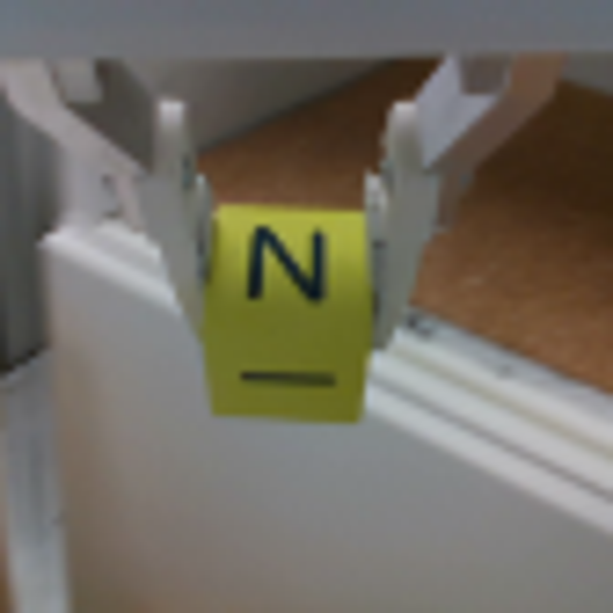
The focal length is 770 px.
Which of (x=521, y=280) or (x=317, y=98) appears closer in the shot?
(x=521, y=280)

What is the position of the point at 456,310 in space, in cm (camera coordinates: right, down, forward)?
(5.3, 0.1, 28.7)

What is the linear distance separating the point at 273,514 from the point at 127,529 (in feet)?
0.310

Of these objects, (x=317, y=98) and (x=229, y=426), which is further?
(x=317, y=98)

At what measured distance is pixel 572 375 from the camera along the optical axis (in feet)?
0.881

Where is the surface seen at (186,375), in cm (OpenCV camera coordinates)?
(-5.1, 2.7, 30.7)

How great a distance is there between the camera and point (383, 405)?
26.9 centimetres

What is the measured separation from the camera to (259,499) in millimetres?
315

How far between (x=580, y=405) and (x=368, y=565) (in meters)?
0.100

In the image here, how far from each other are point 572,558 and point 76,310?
0.214 meters

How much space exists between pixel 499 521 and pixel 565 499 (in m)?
0.024

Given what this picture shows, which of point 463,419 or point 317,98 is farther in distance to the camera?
point 317,98

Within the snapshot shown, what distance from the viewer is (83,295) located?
1.050 feet

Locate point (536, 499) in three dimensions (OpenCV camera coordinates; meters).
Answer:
(0.070, 0.061, 0.244)

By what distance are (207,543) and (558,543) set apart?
161 millimetres

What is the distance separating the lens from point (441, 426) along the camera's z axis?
0.260 metres

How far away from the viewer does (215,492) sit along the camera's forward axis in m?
0.328

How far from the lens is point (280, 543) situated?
31.7 cm

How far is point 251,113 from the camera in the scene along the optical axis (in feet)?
1.286

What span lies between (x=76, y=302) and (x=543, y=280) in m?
0.193

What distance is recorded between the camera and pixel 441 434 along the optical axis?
0.259 meters
